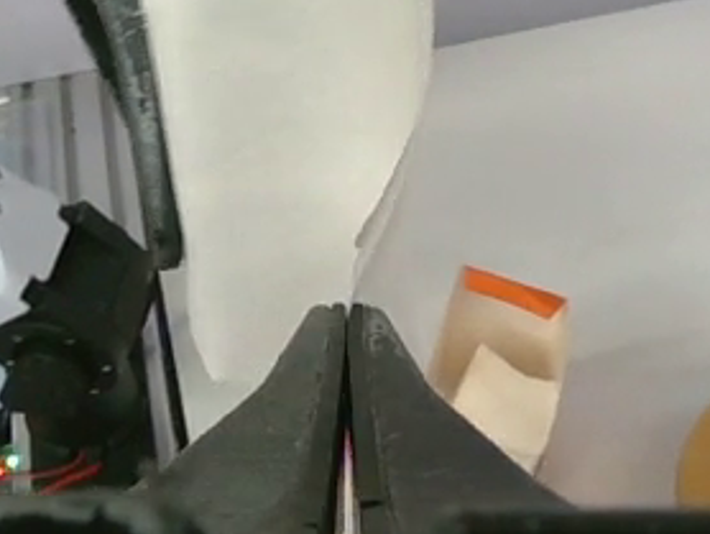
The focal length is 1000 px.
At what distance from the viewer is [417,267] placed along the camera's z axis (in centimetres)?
64.9

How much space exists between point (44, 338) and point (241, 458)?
411 millimetres

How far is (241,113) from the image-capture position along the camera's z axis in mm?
148

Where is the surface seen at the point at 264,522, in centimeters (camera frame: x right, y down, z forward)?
(-0.7, 1.8, 7.4)

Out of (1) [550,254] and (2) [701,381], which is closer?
(2) [701,381]

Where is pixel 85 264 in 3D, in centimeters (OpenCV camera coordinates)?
(-13.1, -0.2, 48.6)

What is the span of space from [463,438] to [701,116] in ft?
2.251

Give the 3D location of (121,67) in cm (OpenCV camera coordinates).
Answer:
(-3.9, -3.4, 16.7)

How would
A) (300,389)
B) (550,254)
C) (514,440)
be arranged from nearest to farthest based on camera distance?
(300,389) < (514,440) < (550,254)

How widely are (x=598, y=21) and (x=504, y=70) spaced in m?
0.098

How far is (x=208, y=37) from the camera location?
0.136 m

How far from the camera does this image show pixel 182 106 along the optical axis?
0.146 m

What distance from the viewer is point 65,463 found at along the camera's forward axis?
561 millimetres

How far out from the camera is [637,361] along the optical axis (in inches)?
23.56

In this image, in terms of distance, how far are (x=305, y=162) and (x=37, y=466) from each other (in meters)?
0.457

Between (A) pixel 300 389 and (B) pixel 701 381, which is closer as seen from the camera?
(A) pixel 300 389

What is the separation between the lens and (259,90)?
0.145 metres

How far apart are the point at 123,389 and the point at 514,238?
0.272 m

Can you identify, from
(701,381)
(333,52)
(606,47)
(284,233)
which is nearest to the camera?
(333,52)

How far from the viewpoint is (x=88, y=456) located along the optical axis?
562 millimetres

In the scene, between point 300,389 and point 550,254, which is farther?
point 550,254

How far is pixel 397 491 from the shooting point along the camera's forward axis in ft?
0.266

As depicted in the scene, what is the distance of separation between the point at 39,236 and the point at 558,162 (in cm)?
37.7
